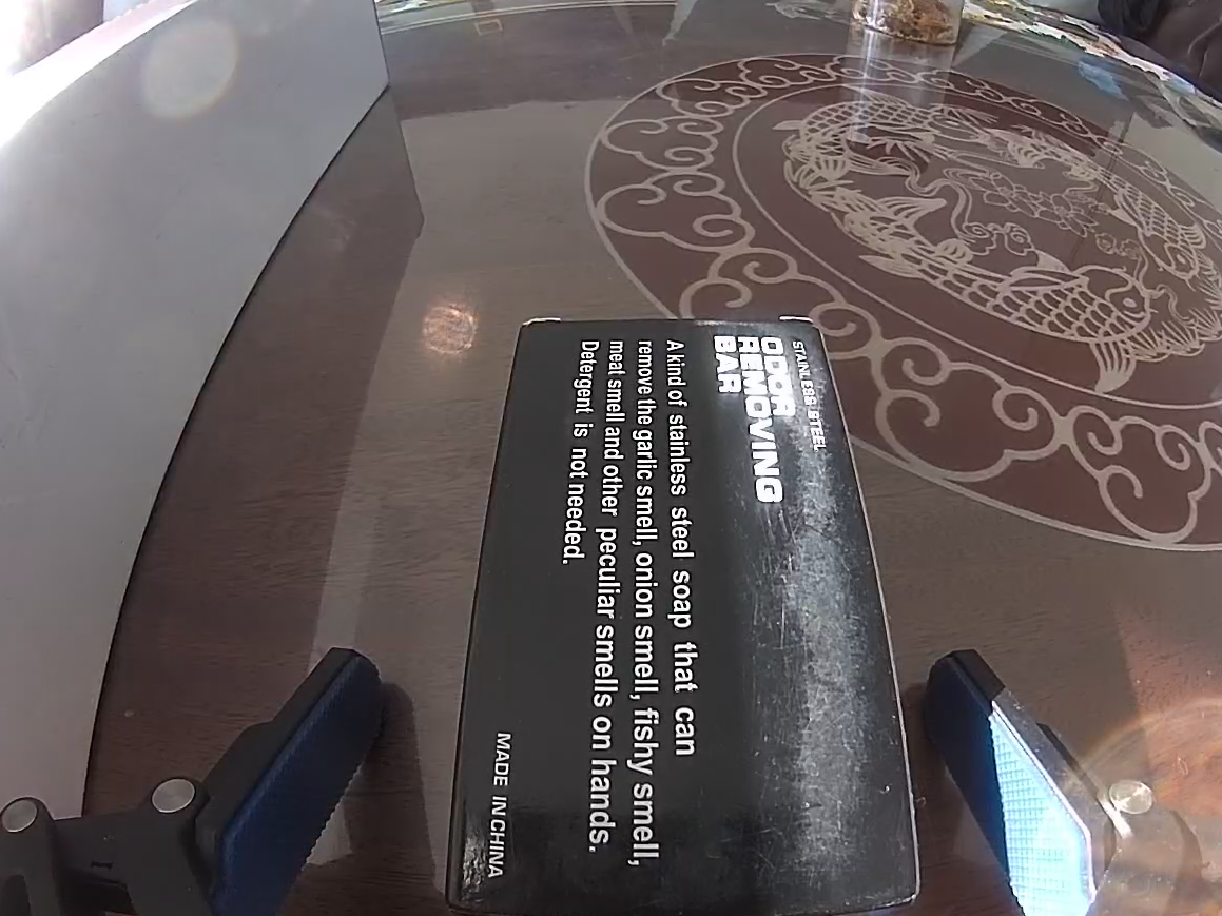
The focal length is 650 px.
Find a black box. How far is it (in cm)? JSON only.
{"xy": [685, 741], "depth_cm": 7.5}
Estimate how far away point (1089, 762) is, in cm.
9.9
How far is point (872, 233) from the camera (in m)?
0.198
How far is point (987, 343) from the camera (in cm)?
16.8
